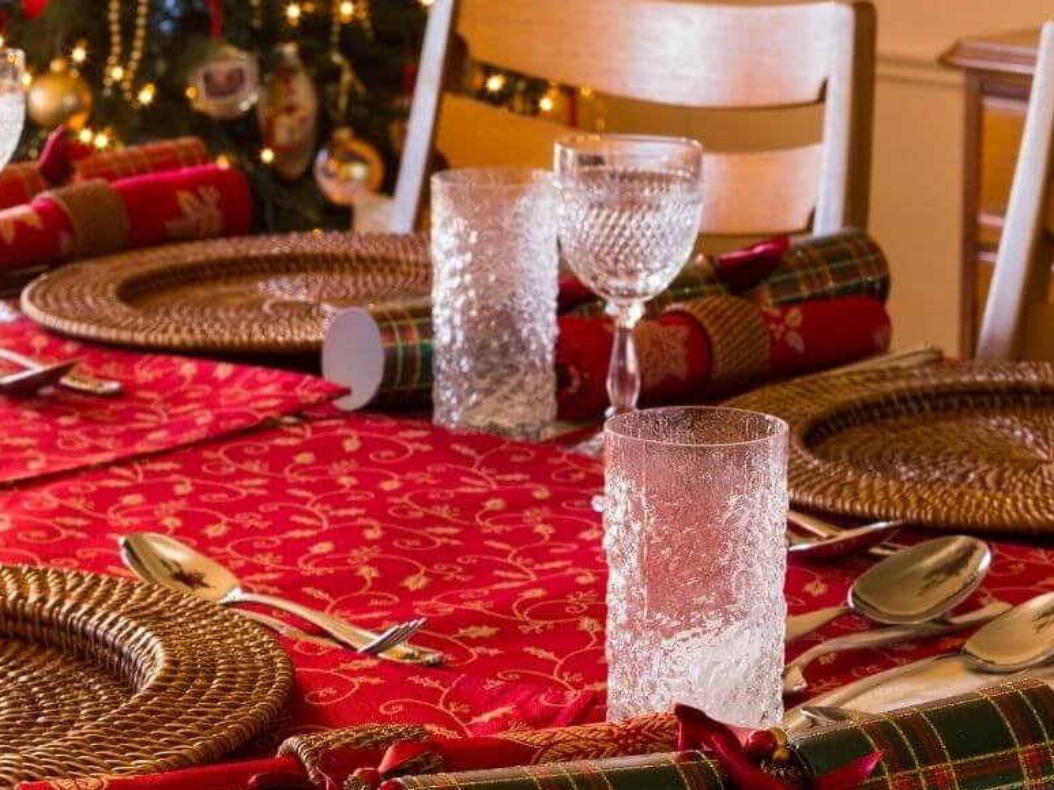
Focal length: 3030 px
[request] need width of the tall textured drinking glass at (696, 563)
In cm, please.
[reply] 7.6 cm.
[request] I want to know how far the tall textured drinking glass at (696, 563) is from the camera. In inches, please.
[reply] 51.6 in.
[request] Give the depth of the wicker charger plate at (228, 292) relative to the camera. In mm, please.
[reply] 2164 mm.
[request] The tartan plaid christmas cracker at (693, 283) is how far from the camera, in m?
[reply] 1.972 m.
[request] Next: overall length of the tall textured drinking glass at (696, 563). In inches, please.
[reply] 5.1 in.
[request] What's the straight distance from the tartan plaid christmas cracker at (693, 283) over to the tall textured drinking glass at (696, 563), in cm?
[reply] 68.3 cm.
